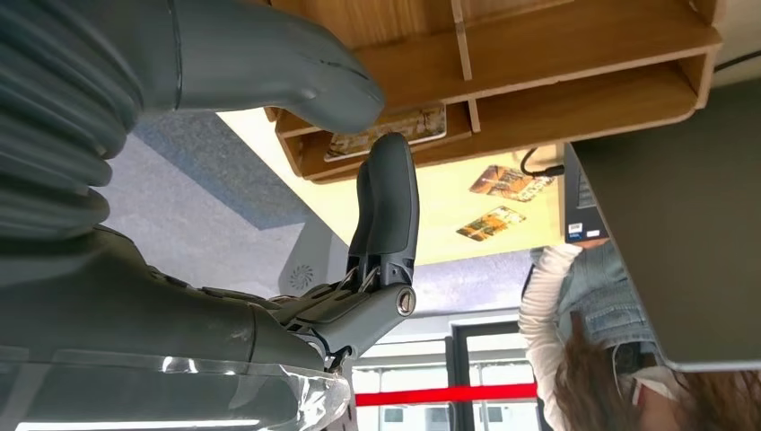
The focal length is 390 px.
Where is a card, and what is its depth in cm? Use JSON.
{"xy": [500, 217], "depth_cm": 50.9}
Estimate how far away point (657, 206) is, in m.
0.24
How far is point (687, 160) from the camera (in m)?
0.26
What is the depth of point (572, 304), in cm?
80.4
